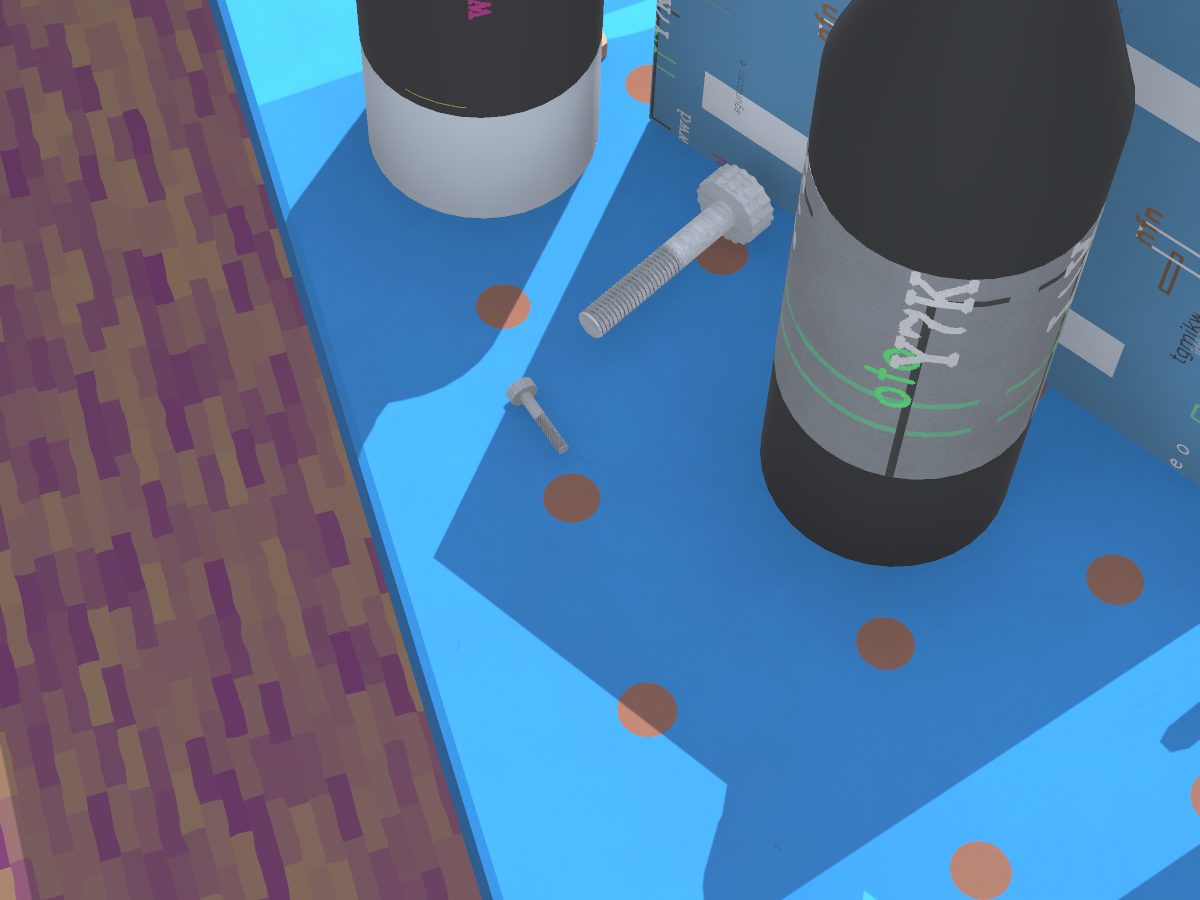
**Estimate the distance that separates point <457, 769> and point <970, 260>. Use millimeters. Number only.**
166

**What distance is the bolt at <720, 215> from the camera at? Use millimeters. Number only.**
591

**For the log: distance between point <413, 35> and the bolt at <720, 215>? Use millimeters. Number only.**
91

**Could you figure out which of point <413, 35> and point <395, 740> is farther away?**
point <395, 740>

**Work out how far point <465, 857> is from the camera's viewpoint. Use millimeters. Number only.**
1325

